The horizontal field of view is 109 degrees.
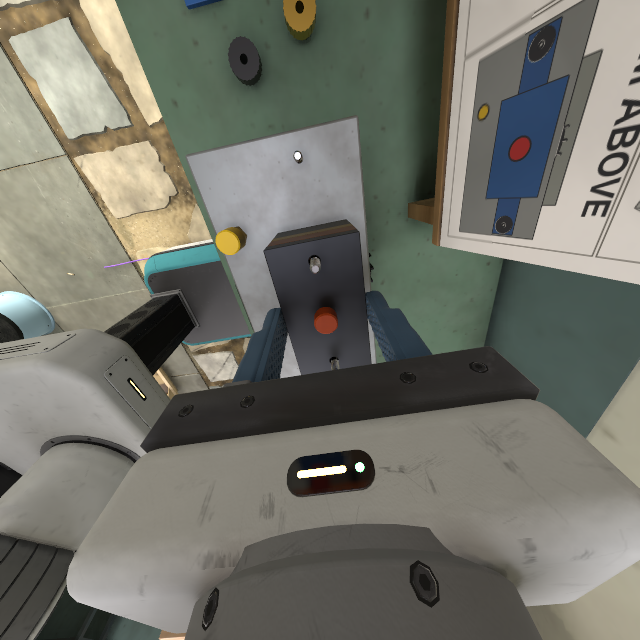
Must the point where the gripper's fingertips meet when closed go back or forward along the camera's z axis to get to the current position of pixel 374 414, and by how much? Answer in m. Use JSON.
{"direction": "back", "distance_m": 0.103}

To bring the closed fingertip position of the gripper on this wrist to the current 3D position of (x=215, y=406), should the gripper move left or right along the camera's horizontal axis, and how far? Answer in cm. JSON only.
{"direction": "left", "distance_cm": 3.7}

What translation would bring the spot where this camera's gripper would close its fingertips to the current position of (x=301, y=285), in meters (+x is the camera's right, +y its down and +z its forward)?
(-0.016, -0.016, -0.017)

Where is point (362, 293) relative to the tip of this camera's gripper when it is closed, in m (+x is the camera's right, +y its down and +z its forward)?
(0.025, -0.012, -0.013)

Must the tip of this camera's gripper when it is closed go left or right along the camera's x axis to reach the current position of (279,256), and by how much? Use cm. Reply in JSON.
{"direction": "left", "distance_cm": 2.8}

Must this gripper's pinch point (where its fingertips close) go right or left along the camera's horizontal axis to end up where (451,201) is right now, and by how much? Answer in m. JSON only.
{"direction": "right", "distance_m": 0.095}

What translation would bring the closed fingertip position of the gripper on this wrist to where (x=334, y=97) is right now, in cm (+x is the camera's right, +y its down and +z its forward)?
(1.1, -21.1, 5.8)

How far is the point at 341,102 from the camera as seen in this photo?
0.734 feet

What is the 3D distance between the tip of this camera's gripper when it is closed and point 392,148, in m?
0.208

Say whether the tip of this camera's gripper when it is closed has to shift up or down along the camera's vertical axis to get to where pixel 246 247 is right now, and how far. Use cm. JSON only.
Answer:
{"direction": "up", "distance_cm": 5.6}

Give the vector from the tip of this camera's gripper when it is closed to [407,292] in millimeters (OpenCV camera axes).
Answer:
(123, -34, 164)

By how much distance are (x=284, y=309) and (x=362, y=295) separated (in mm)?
53

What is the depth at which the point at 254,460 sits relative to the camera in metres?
0.055

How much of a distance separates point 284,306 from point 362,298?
5.3 centimetres

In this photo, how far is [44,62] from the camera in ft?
2.556

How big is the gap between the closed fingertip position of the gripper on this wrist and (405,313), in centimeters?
22.1

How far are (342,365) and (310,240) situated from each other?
9.9 cm

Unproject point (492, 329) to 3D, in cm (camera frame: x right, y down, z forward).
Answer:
(27.3, 1.5, 36.0)

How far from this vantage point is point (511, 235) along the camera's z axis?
5.48 inches

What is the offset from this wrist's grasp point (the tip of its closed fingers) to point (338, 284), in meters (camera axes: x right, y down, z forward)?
(0.008, -0.017, -0.017)
